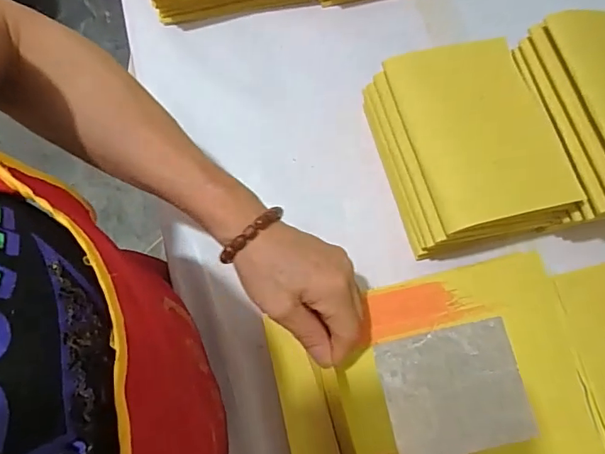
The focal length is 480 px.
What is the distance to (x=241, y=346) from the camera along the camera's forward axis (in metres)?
0.421

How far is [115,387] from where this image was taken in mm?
162

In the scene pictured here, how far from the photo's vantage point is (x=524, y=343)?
1.242ft

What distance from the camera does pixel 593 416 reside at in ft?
1.270

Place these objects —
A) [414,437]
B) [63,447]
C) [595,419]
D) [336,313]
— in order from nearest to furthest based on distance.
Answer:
[63,447], [336,313], [414,437], [595,419]

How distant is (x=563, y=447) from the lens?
1.182ft

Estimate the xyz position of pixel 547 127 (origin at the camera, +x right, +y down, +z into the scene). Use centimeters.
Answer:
(19.9, -8.1, 38.9)

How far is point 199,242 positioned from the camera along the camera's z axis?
42.9 cm

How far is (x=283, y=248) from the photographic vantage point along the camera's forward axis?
1.013 feet

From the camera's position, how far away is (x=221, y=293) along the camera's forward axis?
0.426 m

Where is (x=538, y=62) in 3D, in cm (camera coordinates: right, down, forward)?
(19.8, -13.8, 40.1)

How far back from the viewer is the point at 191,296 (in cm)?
43.1

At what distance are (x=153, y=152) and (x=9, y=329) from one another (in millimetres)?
179

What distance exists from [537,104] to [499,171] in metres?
0.070

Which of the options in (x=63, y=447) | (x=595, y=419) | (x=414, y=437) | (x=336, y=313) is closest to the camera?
(x=63, y=447)

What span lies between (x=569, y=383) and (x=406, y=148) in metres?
0.233

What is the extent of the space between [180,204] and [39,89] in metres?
0.109

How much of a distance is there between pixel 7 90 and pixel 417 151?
292mm

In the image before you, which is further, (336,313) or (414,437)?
(414,437)

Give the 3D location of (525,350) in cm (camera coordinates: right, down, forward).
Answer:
(17.6, 9.8, 37.7)

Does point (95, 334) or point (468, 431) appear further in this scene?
point (468, 431)

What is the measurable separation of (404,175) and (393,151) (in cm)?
2.6

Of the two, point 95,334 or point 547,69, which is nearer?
point 95,334
